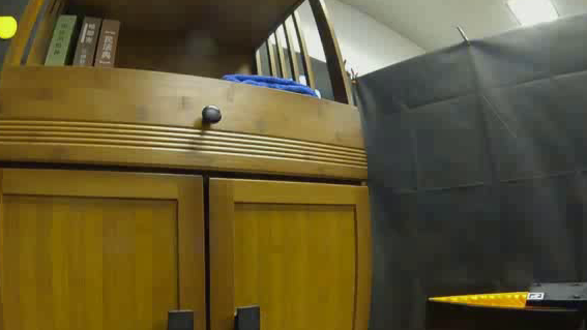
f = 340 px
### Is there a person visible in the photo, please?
No, there isn't.

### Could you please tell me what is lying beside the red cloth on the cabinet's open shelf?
The cloth on the shelf is blue, not red.

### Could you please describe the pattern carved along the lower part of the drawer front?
It has several parallel horizontal grooves.

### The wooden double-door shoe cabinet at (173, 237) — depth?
It's roughly 14.4 inches from the lens.

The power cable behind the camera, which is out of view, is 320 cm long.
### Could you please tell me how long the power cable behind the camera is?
320 cm

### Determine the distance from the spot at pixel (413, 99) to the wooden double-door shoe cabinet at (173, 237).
Roughly 50.6 inches in a straight line.

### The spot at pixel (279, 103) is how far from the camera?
That's 19.8 inches.

